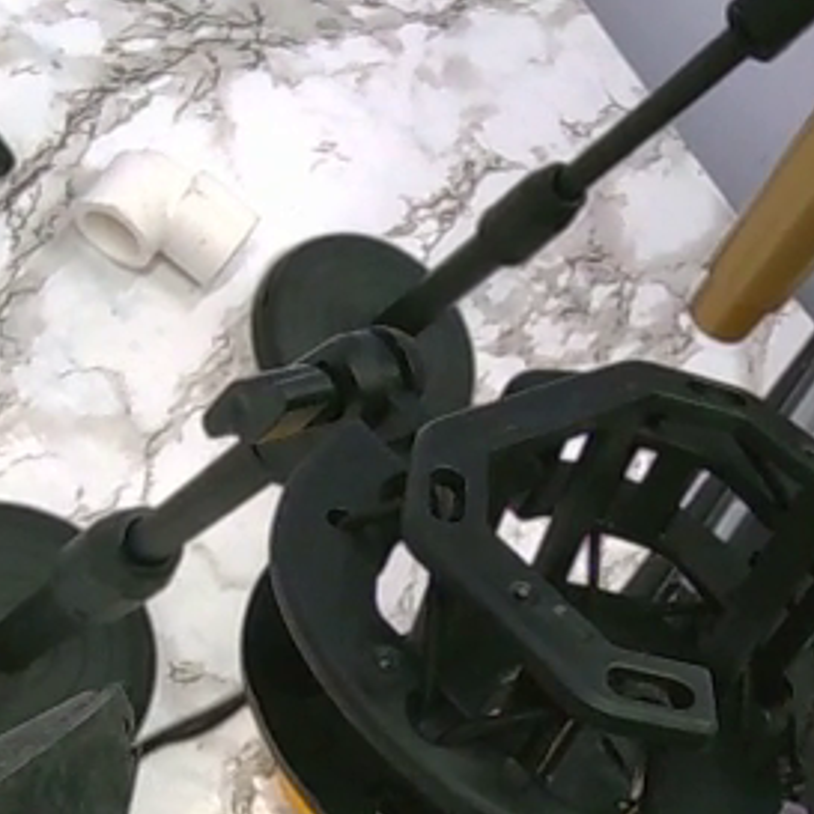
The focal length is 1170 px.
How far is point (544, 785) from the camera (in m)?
0.16
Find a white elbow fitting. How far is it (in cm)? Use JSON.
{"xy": [153, 207], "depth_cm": 45.2}
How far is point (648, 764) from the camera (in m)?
0.17
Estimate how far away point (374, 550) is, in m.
0.17
